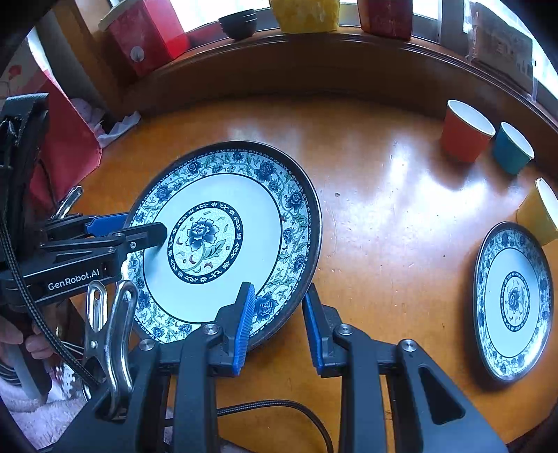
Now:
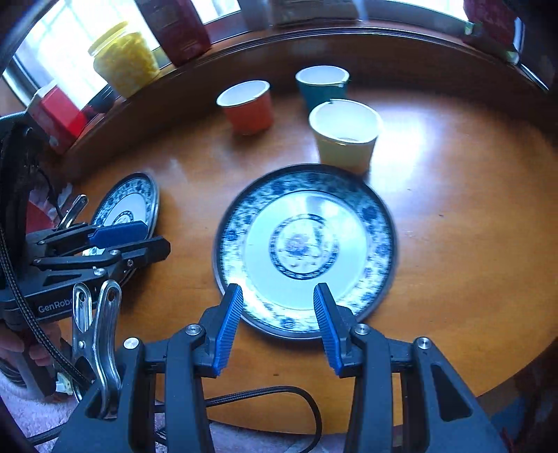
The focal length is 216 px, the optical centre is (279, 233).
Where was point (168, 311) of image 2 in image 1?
hidden
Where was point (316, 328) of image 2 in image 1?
[513, 373]
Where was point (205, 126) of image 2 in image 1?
[396, 118]
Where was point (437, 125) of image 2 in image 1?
out of view
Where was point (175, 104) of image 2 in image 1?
[351, 72]
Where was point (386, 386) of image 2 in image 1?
on the gripper
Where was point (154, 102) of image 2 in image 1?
[325, 56]
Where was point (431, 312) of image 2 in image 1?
out of view
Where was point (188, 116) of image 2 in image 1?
[358, 92]
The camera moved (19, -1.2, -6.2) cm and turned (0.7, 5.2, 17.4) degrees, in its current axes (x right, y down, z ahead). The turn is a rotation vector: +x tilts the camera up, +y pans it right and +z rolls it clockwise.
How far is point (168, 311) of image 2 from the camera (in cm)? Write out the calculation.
Match in image 1: hidden, so can't triangulate
Depth ≈ 18.4 cm
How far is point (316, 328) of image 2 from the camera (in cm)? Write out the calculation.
Match in image 1: (513, 373)
Lens distortion: too large to triangulate
Depth ≈ 13.9 cm
